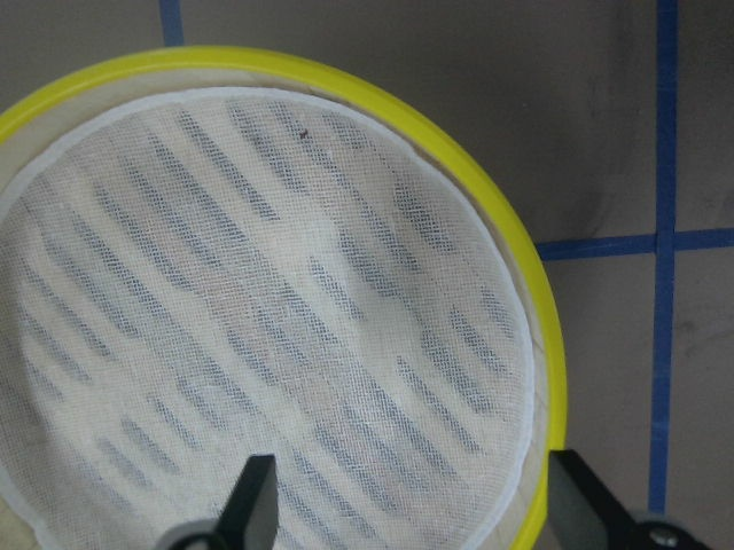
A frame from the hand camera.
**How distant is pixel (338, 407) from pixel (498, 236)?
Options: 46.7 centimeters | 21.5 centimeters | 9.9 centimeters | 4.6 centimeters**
9.9 centimeters

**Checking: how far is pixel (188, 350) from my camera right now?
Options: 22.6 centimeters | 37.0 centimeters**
22.6 centimeters

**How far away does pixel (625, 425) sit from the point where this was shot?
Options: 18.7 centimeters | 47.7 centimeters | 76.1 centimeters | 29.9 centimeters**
29.9 centimeters

